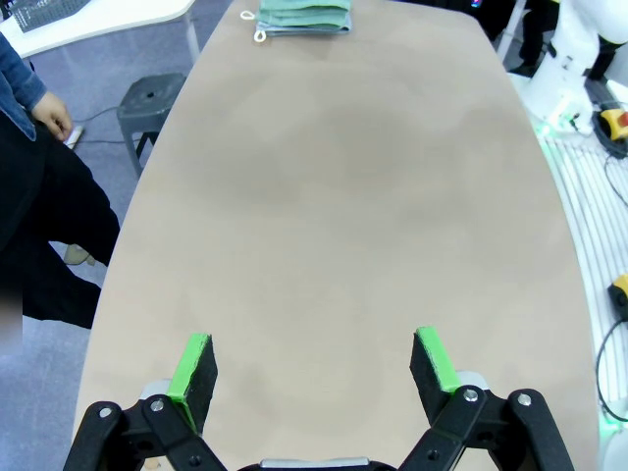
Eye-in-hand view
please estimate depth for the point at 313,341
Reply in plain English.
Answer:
I'd say 13.6 in.
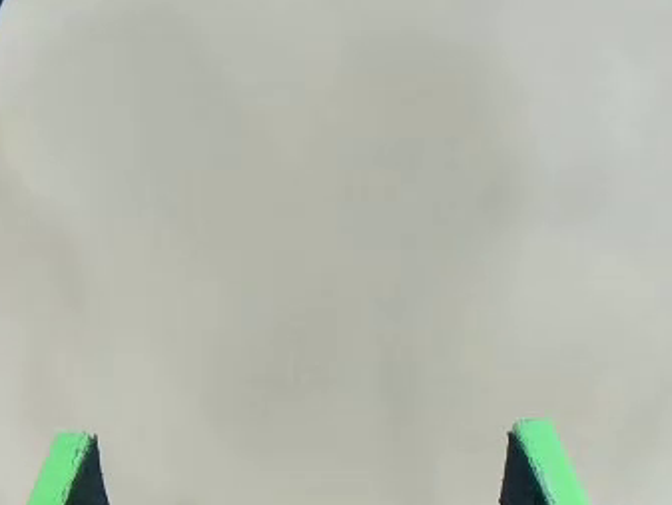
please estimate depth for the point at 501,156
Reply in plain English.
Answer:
I'd say 17.1 in.
